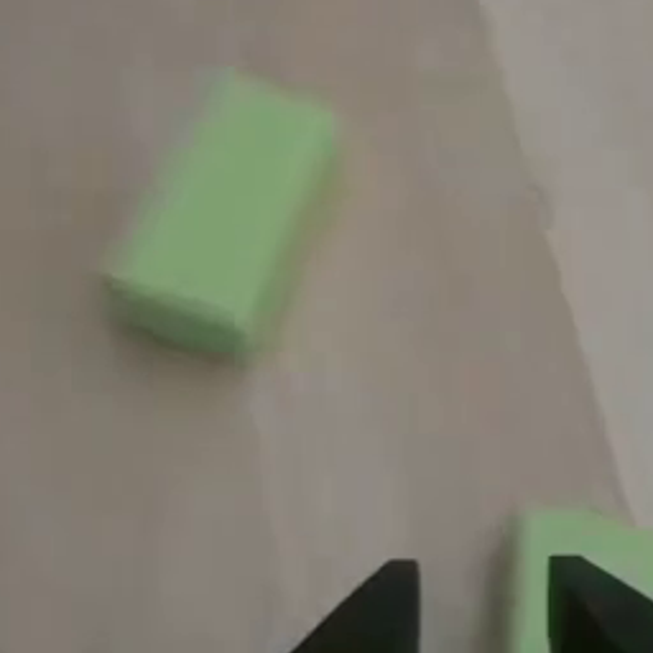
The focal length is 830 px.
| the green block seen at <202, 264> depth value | 16.0 cm |
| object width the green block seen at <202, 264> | 3.0 cm |
